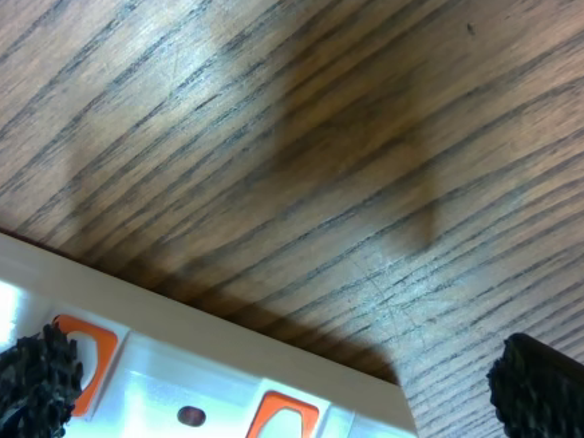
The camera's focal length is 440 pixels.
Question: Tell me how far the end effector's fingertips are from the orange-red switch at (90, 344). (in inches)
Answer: roughly 1.8 inches

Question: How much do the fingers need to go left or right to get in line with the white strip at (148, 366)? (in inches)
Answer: left: 1.3 inches

